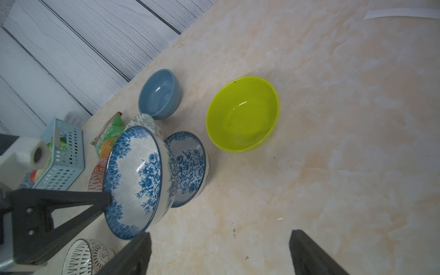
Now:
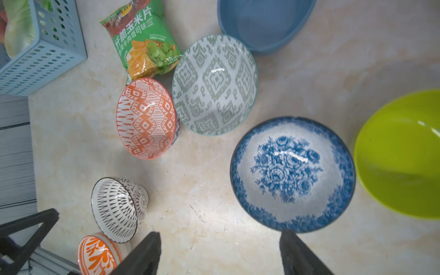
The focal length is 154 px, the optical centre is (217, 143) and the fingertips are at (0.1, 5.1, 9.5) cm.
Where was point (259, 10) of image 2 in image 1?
[161, 97]
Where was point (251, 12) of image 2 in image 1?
[155, 99]
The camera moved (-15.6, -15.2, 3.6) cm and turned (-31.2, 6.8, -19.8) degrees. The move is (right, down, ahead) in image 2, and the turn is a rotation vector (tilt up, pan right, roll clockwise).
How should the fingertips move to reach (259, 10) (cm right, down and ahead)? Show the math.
Same point in image 1: (161, 97)
Lens distortion: small
With the camera's turn undone = (161, 97) rotated by (31.2, -6.8, 19.8) degrees = (155, -69)
Shift in x = 155 - 259 = -104 px
Pixels from centre = 155 - 217 = -62 px
Depth = (focal length · move right - pixels from centre · move ahead) / shift = (154 · (-15.6) - (-62) · 3.6) / (-104) = (-2402.4 - (-223.2)) / (-104) = -2179.2 / (-104) = 21.0 cm
Right of the camera ≈ 5.7 cm
Down from the camera ≈ -17.0 cm
From the fingertips = (right, down, depth) - fingertips = (5.7, -17.0, 21.0) - (0.1, 5.1, 9.5) = (5.6, -22.1, 11.5) cm
Would the fingertips close on that exact spot? no
